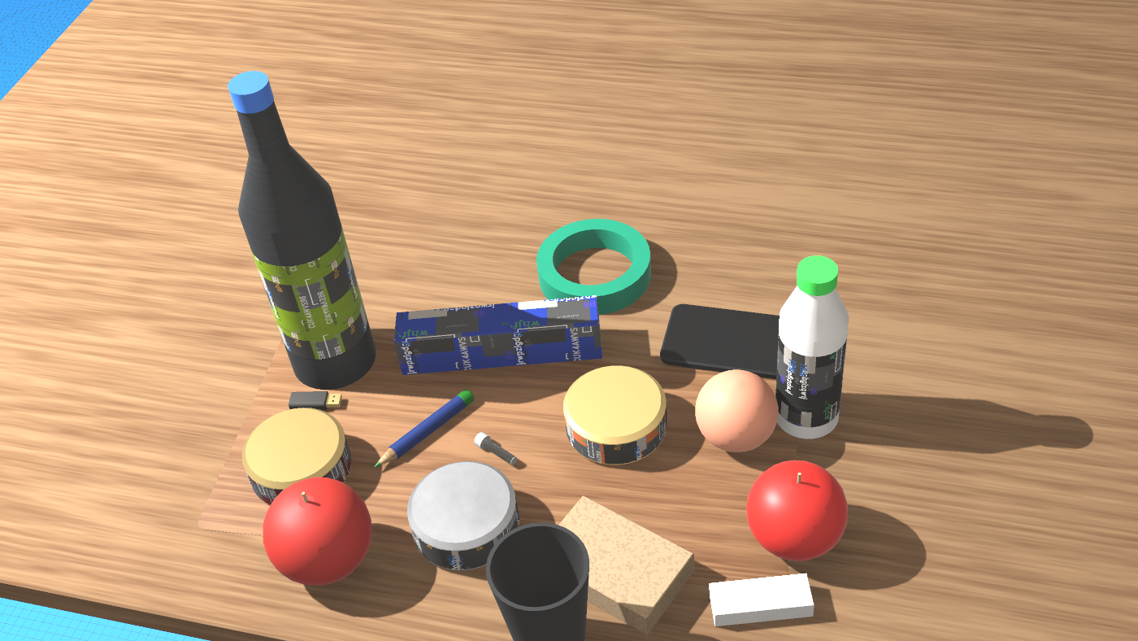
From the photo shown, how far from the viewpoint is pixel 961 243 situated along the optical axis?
120.5 centimetres

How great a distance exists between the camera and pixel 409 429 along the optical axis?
1101 millimetres

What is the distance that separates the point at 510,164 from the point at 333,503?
498 mm

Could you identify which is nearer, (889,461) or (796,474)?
(796,474)

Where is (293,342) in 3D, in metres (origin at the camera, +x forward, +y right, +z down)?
(1.104, -0.236, 0.018)

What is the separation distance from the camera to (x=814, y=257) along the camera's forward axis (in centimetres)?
96.7

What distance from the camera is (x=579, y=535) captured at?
0.98m

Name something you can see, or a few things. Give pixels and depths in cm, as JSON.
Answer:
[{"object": "can", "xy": [295, 451], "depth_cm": 104.9}]

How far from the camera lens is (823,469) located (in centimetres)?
96.1

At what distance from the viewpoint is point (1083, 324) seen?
1.12 meters

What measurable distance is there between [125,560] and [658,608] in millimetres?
430

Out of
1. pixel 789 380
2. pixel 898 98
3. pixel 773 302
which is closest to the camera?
pixel 789 380

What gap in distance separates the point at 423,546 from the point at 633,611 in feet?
0.56

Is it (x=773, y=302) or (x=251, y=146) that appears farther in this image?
(x=773, y=302)

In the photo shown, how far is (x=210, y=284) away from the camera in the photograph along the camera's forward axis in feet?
4.11

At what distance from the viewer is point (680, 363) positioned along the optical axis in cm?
112.1

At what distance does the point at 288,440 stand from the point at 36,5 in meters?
2.67

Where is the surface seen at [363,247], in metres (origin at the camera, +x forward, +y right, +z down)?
(1.271, -0.202, -0.072)
